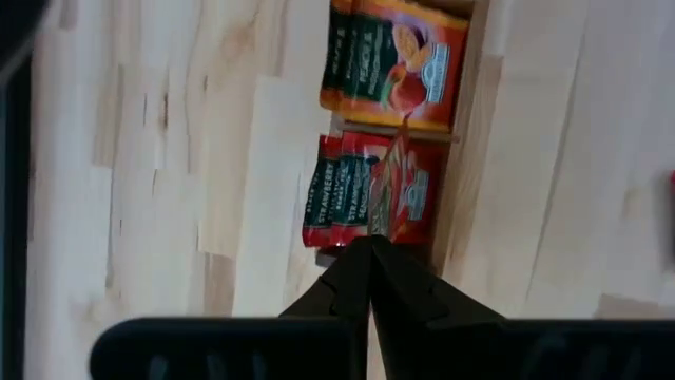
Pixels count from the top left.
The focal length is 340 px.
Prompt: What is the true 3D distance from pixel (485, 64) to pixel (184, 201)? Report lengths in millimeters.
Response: Around 255 mm, point to point.

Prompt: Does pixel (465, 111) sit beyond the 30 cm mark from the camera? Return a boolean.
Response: false

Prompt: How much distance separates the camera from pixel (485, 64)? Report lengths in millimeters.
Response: It's about 227 mm away.

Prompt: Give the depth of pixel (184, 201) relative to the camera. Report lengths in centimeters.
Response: I'd say 28.9 cm.

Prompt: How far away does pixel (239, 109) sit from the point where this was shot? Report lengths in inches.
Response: I'd say 10.6 in.

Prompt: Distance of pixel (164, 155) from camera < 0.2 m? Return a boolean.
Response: false

